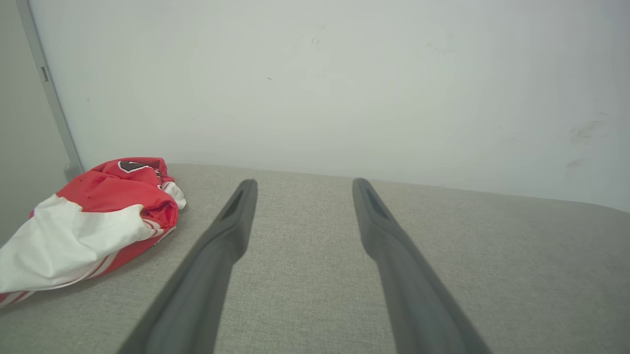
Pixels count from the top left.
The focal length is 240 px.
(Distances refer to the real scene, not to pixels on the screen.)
As the crow flies, the spot at pixel (78, 194) to the spot at pixel (218, 104) is 38.1 cm.
The 3D distance between the spot at pixel (408, 191) and the spot at pixel (433, 207) comes to 6.4 cm.
From the camera's viewpoint, the farther of the spot at pixel (433, 207) and the spot at pixel (414, 171) is the spot at pixel (414, 171).
The distance between the lens and the spot at pixel (265, 317) is 22.0 cm.
